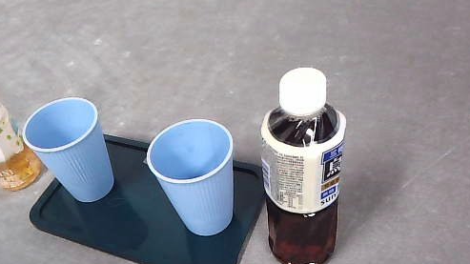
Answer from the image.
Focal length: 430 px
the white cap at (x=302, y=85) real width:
1.2 in
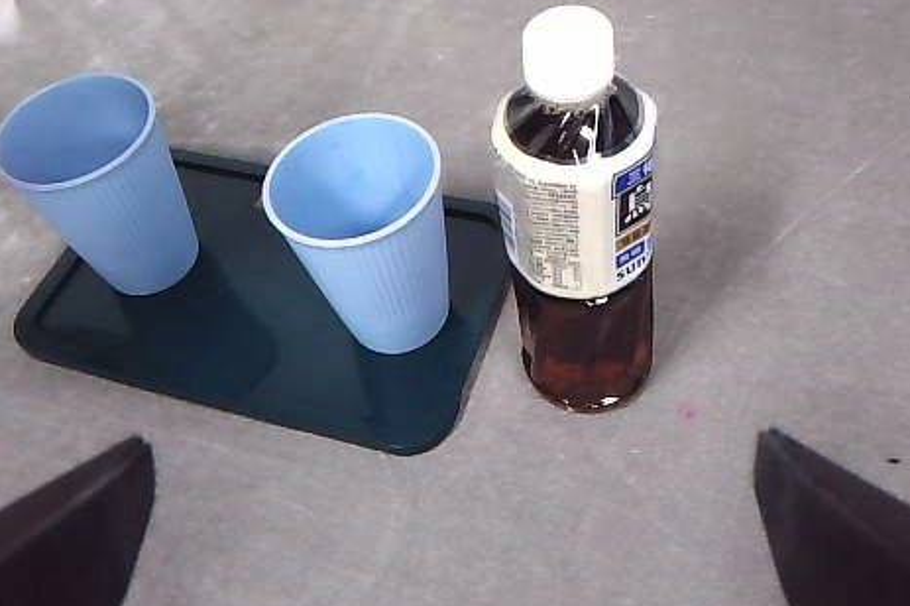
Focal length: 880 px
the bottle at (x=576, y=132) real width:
2.2 in
